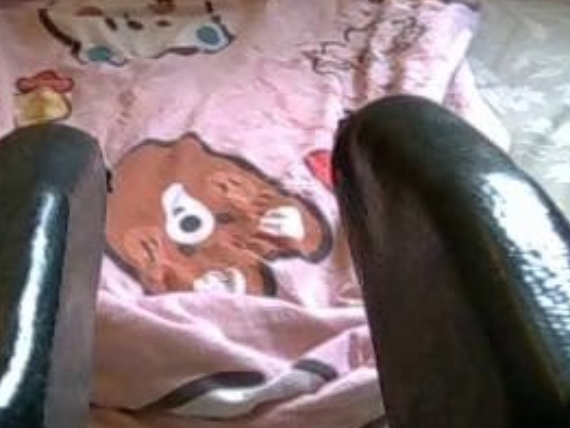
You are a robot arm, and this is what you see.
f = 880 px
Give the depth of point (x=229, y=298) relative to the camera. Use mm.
approximately 566 millimeters

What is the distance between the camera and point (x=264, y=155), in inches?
approximately 30.6 inches

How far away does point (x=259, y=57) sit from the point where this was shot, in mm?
approximately 915 millimeters

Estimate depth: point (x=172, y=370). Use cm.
approximately 50.3 centimeters

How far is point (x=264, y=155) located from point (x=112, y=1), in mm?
approximately 316 millimeters

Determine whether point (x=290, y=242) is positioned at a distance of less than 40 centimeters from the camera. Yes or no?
no

